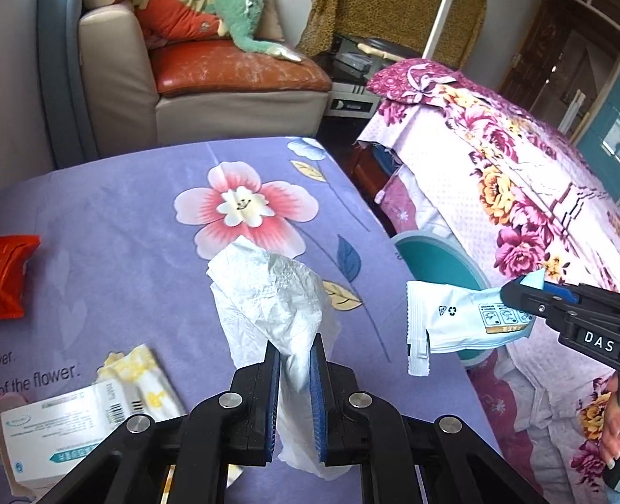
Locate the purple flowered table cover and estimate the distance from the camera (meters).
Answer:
(132, 227), 0.277 meters

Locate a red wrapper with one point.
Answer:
(6, 278)

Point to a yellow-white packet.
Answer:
(141,377)

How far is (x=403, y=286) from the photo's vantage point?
0.319m

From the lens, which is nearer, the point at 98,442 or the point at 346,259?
the point at 98,442

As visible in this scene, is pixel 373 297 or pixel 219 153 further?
pixel 219 153

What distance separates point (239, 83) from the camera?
0.847 m

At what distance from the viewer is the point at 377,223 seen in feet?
1.217

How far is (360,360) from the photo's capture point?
255 millimetres

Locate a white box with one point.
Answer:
[55,434]

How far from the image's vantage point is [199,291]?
25.6 cm

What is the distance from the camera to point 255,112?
3.163 ft

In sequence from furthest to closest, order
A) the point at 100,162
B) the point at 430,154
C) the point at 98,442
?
the point at 430,154
the point at 100,162
the point at 98,442

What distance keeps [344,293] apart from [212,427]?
24.2 centimetres

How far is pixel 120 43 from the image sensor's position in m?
0.541

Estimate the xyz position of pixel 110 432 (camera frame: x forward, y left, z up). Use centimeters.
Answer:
(14.1, 13.7, -12.3)

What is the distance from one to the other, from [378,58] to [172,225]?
1.475 m

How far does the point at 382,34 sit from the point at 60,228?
1.847 metres

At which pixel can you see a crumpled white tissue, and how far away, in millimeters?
(271, 290), 125 millimeters

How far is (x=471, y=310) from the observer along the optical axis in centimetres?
19.1

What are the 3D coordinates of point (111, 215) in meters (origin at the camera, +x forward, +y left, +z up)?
(0.278, 0.223, 0.045)

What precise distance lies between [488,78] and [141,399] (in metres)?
3.360
